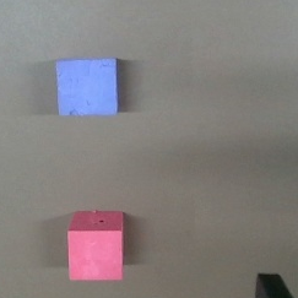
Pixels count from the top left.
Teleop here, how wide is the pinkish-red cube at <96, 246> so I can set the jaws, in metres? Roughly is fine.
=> 0.06m.
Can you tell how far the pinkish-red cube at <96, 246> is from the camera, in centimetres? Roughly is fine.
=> 53cm.
